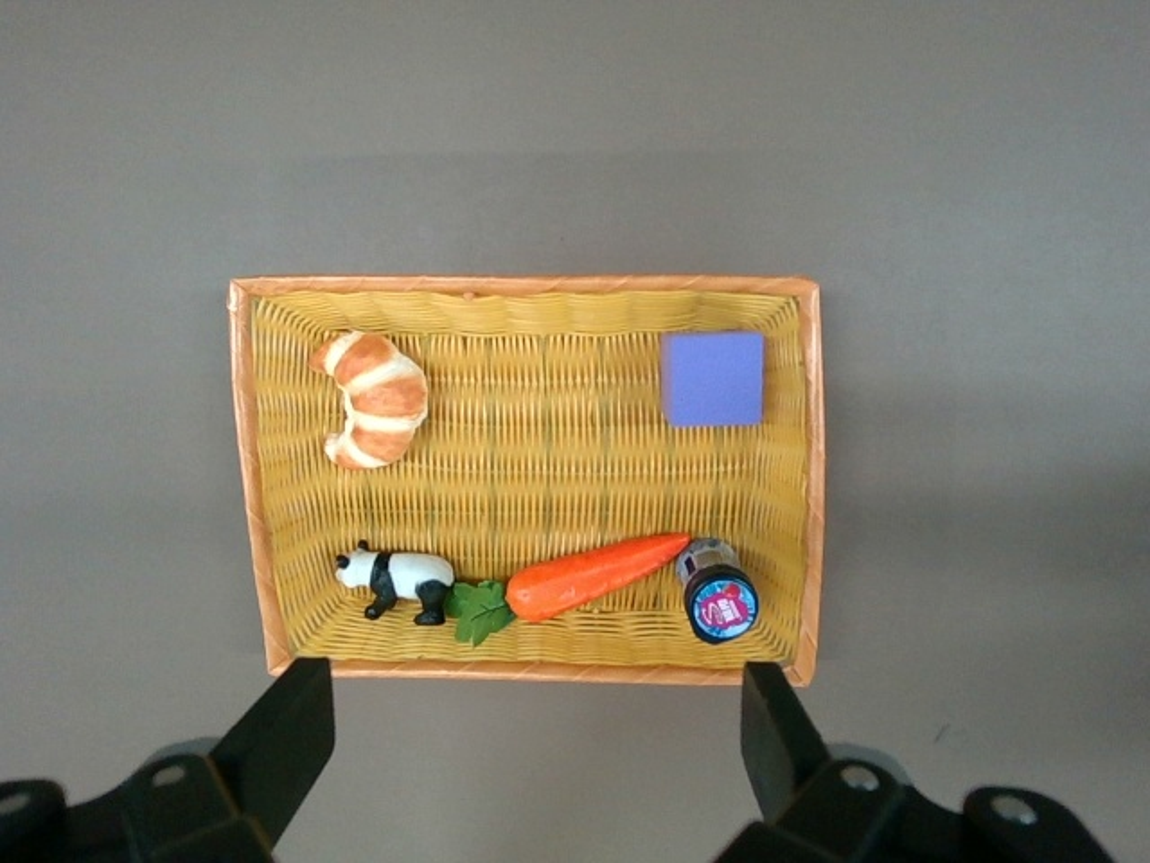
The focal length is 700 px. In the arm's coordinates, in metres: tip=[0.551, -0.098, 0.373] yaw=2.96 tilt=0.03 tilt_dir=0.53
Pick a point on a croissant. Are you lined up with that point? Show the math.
Croissant: at (381, 382)
Spot straight below the gripper: (580, 467)
Offset right in the picture ≈ -0.135 m
Offset up in the picture ≈ 0.069 m
Picture right, in the arm's axes = (cos(yaw), sin(yaw)) = (cos(2.96), sin(2.96)) = (-0.984, 0.181)
Picture up, in the arm's axes = (-sin(yaw), cos(yaw)) = (-0.181, -0.984)
Move = offset right × picture right + offset up × picture up = -0.135 × (-0.984, 0.181) + 0.069 × (-0.181, -0.984) = (0.120, -0.092) m
Target = tip + move = (0.551, -0.098) + (0.120, -0.092) = (0.671, -0.190) m
Length of the move = √(0.120² + (-0.092)²) = 0.151 m
Lined up (within 0.02 m)? 0.151 ≥ 0.02, so no
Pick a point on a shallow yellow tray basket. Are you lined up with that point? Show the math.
Shallow yellow tray basket: at (545, 453)
Spot straight below the gripper: (580, 467)
Offset right in the picture ≈ -0.027 m
Offset up in the picture ≈ 0.010 m
Picture right, in the arm's axes = (cos(yaw), sin(yaw)) = (cos(2.96), sin(2.96)) = (-0.984, 0.181)
Picture up, in the arm's axes = (-sin(yaw), cos(yaw)) = (-0.181, -0.984)
Move = offset right × picture right + offset up × picture up = -0.027 × (-0.984, 0.181) + 0.010 × (-0.181, -0.984) = (0.025, -0.015) m
Target = tip + move = (0.551, -0.098) + (0.025, -0.015) = (0.576, -0.113) m
Length of the move = √(0.025² + (-0.015)²) = 0.029 m
Lined up (within 0.02 m)? 0.029 ≥ 0.02, so no
